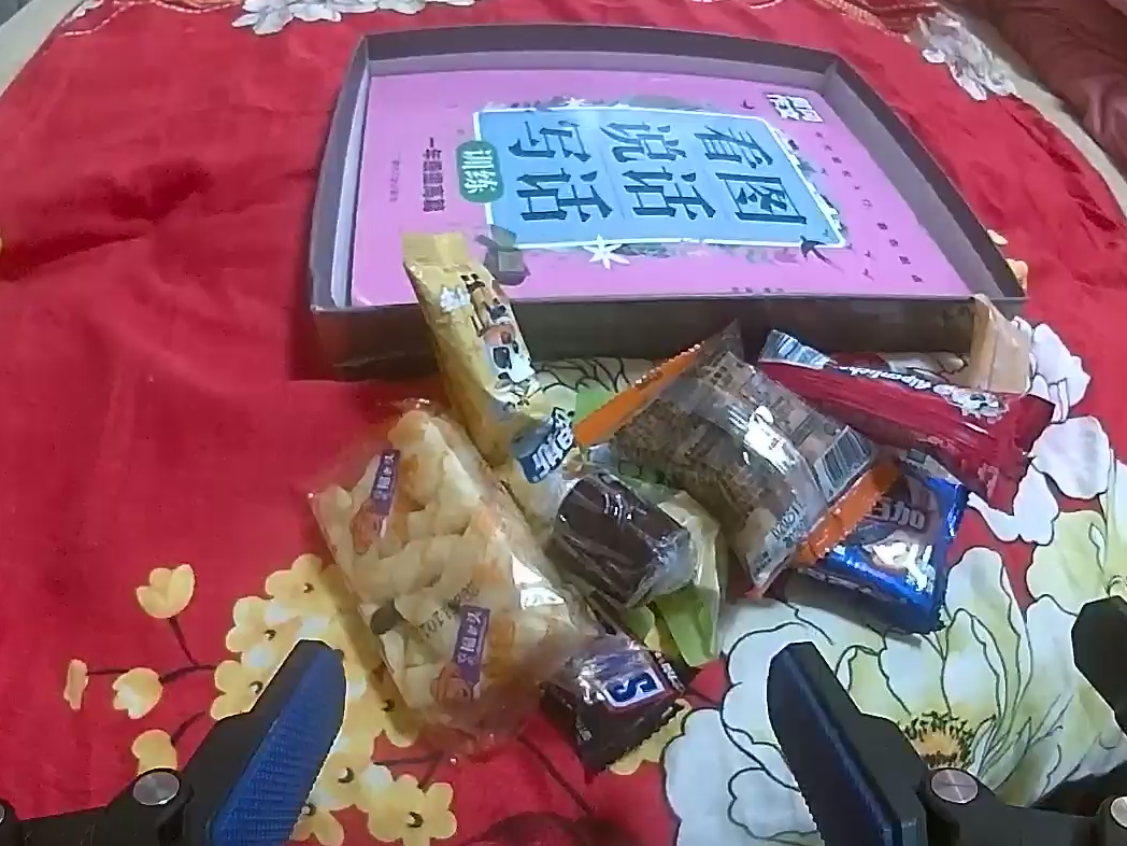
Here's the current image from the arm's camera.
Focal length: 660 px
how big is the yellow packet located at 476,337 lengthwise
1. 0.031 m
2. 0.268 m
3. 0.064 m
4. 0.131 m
3.
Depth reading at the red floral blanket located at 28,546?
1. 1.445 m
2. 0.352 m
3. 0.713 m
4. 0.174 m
4.
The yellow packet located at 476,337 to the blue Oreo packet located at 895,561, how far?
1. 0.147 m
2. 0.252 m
1.
